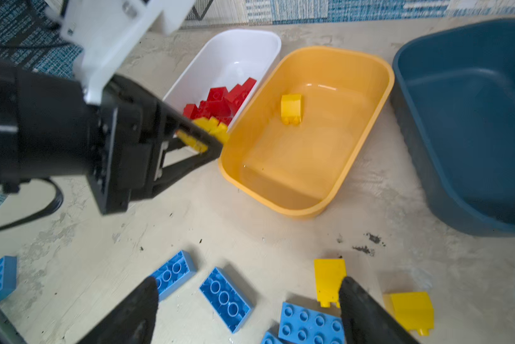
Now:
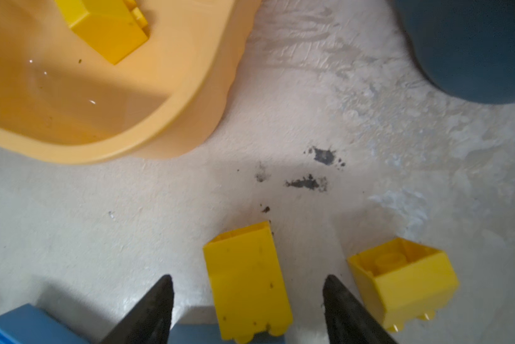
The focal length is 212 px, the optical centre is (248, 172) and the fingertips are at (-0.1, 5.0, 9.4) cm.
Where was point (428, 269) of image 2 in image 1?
[417, 298]
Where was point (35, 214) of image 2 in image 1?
[229, 229]
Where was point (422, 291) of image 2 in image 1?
[413, 307]
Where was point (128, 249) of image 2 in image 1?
[268, 257]
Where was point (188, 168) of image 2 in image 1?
[303, 227]
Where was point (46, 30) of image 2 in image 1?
[255, 149]
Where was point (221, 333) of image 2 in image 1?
[317, 297]
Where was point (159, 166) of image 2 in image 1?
[290, 222]
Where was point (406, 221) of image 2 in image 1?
[418, 284]
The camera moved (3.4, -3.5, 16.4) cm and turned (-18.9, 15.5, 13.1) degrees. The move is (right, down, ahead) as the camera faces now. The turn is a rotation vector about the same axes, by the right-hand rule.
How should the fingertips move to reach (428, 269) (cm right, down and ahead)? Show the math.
Same point in image 1: (417, 298)
Lens distortion: small, but non-square pixels can throw off triangulation
Estimated depth: about 8.8 cm
Right of the camera: about 7.5 cm
Down from the camera: about 3.8 cm
Offset = (right, down, depth) - fingertips = (7.5, 3.8, 8.8) - (-0.1, 5.0, 9.4) = (7.6, -1.2, -0.6) cm
Would the fingertips close on that exact spot? no
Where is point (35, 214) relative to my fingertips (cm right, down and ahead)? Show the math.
Same point in image 1: (229, 229)
Lens distortion: small
Without the rotation = (229, 229) rotated by (18.9, -15.5, -13.1) degrees = (176, 169)
Shift in x = 176 - 35 = 141 px
Pixels from centre = 176 - 248 = -72 px
Depth = (focal length * move right - pixels from centre * move ahead) / shift = (212 * 3.4 - (-72) * 16.4) / 141 = (720.8 - (-1180.8)) / 141 = 1901.6 / 141 = 13.5 cm
Right of the camera: about -13.6 cm
Down from the camera: about 2.5 cm
Offset = (right, down, depth) - fingertips = (-13.6, 2.5, 13.5) - (-0.1, 5.0, 9.4) = (-13.5, -2.5, 4.1) cm
Would the fingertips close on that exact spot? no
